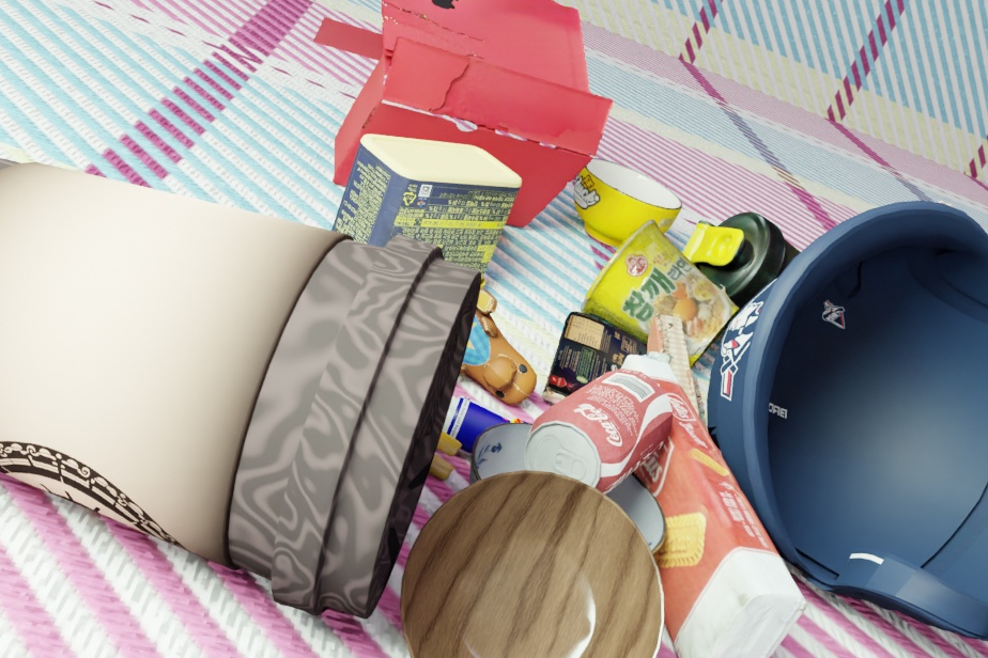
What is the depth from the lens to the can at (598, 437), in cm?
53.4
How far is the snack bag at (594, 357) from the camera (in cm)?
75.8
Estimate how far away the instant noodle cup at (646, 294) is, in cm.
84.5
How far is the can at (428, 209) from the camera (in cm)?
77.2
